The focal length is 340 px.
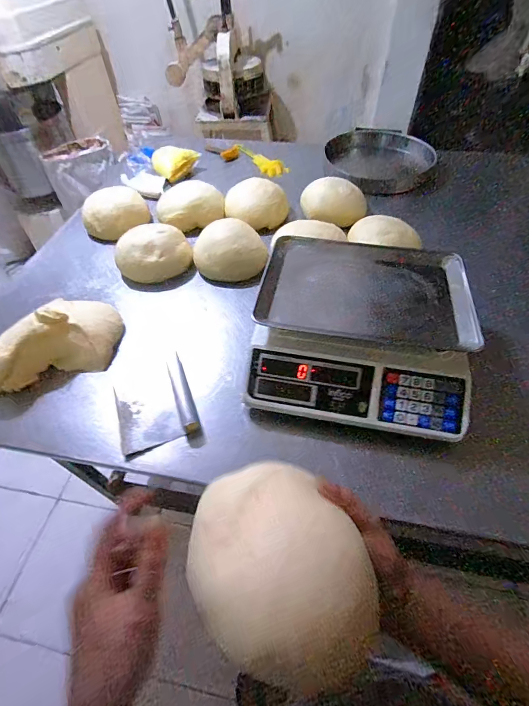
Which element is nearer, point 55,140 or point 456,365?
point 456,365

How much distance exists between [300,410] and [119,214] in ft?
2.151

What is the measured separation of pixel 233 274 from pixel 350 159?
0.673 metres

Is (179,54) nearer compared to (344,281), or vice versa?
(344,281)

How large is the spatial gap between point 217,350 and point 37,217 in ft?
5.592

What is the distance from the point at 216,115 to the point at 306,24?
2.170 ft

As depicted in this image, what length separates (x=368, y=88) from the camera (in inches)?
71.80

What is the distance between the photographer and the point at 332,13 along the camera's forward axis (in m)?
1.659

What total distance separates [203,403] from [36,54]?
1.810 m

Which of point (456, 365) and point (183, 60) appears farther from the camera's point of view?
point (183, 60)

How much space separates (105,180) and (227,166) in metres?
0.802

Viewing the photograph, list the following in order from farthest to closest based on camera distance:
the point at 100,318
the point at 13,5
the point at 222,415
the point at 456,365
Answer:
the point at 13,5 → the point at 100,318 → the point at 222,415 → the point at 456,365

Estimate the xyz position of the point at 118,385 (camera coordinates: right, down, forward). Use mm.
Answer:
(-247, 55, 582)

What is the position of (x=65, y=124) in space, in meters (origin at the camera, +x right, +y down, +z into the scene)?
(-0.945, -1.085, 1.634)

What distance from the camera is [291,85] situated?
6.348 ft

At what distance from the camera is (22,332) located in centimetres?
55.2

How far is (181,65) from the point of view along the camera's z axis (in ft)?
5.419

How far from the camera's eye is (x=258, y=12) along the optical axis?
5.696ft

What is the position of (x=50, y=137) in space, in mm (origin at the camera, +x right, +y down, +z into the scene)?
(-1000, -1005, 1609)

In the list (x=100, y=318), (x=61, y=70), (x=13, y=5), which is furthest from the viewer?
(x=61, y=70)

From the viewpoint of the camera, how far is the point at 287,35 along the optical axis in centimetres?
176.9

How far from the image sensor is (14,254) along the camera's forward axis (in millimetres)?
1990

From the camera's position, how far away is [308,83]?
192.0 cm
